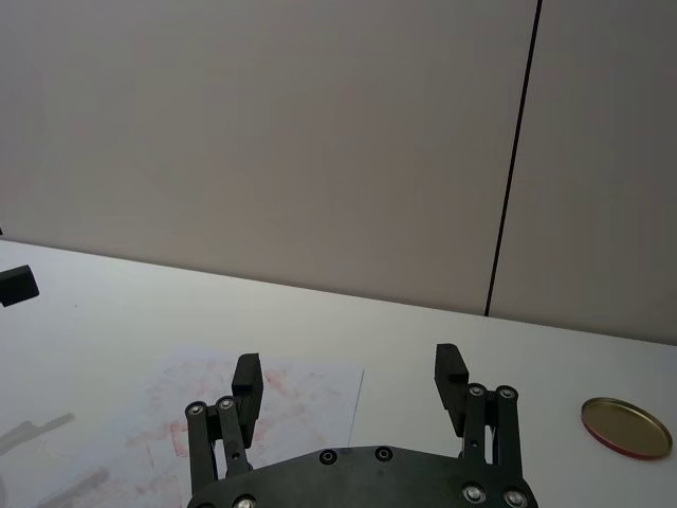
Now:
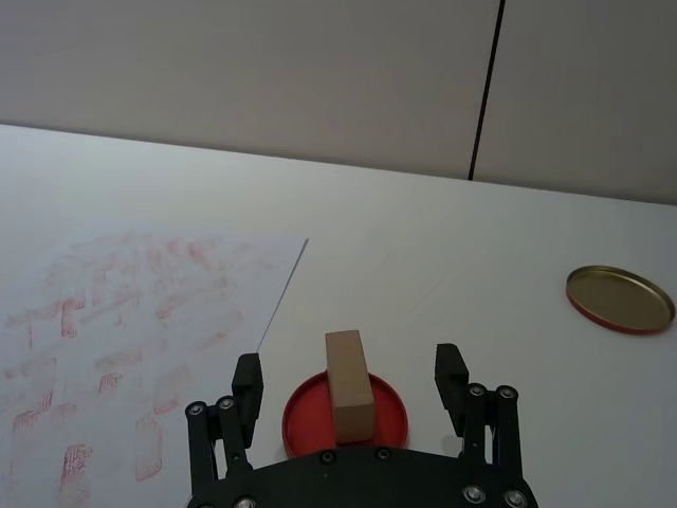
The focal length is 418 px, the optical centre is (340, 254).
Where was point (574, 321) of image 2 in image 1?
[593, 447]
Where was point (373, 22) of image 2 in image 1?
[408, 192]
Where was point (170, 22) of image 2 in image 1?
[242, 182]
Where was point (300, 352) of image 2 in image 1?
hidden
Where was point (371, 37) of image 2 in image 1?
[406, 203]
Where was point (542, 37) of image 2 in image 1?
[539, 210]
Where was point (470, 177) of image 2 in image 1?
[486, 313]
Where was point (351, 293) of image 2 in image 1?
[408, 420]
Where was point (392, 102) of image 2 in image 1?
[421, 250]
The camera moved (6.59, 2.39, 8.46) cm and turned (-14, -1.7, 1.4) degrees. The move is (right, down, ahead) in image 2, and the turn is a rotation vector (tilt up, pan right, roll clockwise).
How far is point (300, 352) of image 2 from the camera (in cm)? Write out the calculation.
Same point in image 1: hidden, so can't triangulate
Depth: about 25.9 cm
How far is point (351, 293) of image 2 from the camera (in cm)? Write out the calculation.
Same point in image 1: (408, 420)
Lens distortion: small
Without the rotation = (408, 420) rotated by (14, 1.7, -1.4) degrees = (419, 309)
Disparity in x = 419 - 351 = 68 px
Pixels from centre = 419 - 340 = 79 px
Depth = (focal length * move right - pixels from centre * move ahead) / disparity = (418 * 6.59 - 79 * 8.46) / 68 = (2754.62 - 668.34) / 68 = 2086.28 / 68 = 30.7 cm
